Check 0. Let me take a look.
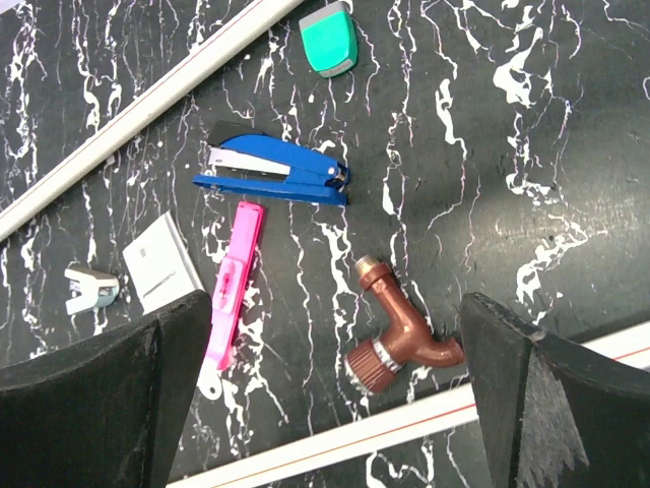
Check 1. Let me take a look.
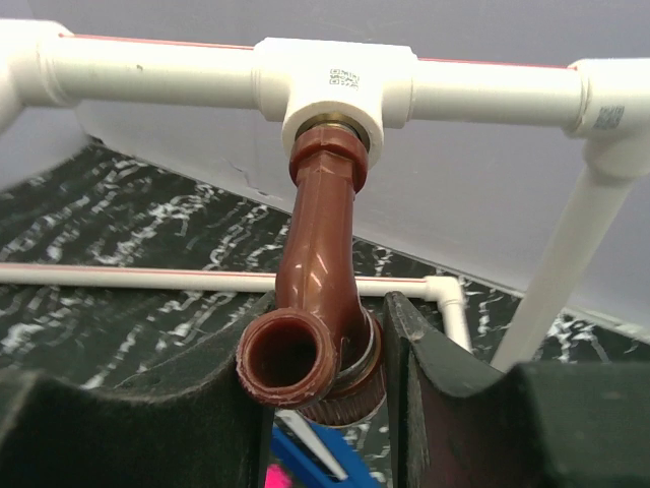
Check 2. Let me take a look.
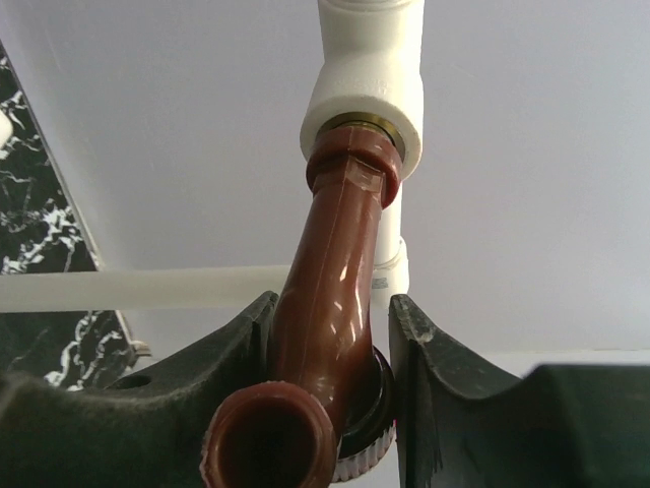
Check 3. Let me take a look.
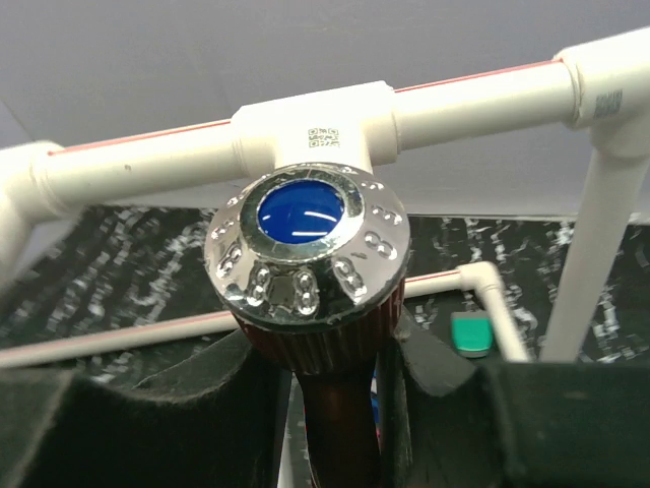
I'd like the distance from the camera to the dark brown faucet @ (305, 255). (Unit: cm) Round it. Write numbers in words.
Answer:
eight centimetres
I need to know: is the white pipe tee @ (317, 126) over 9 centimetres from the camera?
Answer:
yes
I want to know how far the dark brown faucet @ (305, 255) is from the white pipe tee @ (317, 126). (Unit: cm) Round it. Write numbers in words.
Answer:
ten centimetres
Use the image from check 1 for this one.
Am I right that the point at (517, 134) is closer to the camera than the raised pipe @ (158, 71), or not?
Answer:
no
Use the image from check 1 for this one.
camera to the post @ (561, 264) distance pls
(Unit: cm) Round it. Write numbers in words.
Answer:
twenty-four centimetres
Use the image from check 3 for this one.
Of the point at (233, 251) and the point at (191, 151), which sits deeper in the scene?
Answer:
the point at (191, 151)
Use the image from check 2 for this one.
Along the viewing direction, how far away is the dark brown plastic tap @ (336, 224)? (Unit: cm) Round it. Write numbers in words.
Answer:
eleven centimetres
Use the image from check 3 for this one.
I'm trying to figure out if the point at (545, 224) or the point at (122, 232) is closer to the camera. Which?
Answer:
the point at (545, 224)
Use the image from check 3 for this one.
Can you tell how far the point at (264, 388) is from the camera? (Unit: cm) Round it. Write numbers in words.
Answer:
eleven centimetres
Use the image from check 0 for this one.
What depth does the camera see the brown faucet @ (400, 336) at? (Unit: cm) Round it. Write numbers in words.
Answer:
thirty-two centimetres
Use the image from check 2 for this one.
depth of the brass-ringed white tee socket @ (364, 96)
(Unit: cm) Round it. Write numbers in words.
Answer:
thirteen centimetres
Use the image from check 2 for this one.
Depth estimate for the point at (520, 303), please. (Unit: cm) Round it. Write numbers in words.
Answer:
sixty-four centimetres
